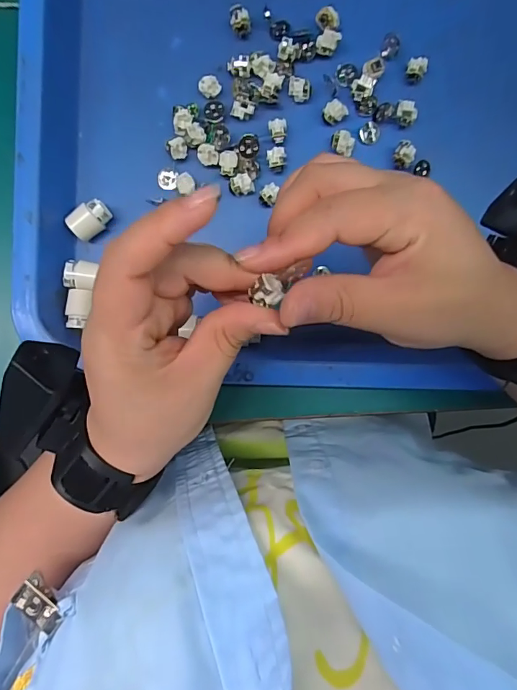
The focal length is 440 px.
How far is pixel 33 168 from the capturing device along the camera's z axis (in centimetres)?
28.0

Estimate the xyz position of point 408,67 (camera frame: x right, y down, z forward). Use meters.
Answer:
(0.107, -0.198, 0.312)

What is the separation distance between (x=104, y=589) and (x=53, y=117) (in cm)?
28.5

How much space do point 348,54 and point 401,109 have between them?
5.7 centimetres

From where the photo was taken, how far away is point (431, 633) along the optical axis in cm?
14.9

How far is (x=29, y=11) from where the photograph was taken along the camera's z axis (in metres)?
0.28

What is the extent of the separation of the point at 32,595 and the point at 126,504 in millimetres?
53

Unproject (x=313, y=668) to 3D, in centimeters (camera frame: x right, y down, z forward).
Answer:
(2.2, 12.9, 17.4)

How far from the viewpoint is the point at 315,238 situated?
0.17 m

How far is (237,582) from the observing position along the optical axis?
0.591 ft

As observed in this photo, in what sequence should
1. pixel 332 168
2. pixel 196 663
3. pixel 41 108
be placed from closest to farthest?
pixel 196 663 < pixel 332 168 < pixel 41 108

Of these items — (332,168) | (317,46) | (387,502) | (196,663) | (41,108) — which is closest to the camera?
(196,663)

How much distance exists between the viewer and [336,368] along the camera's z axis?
0.959 feet

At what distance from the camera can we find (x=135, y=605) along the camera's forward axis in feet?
0.58

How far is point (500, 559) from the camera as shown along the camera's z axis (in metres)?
0.18

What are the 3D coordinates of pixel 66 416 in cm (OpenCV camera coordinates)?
(-9.7, 3.6, 22.2)

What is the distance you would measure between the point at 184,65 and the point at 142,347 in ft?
0.83

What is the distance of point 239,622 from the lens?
0.17 meters

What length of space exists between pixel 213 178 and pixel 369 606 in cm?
27.2

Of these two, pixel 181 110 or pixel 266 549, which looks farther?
pixel 181 110

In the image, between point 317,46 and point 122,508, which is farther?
point 317,46

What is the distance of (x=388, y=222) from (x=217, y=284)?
73 millimetres

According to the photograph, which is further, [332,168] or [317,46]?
[317,46]
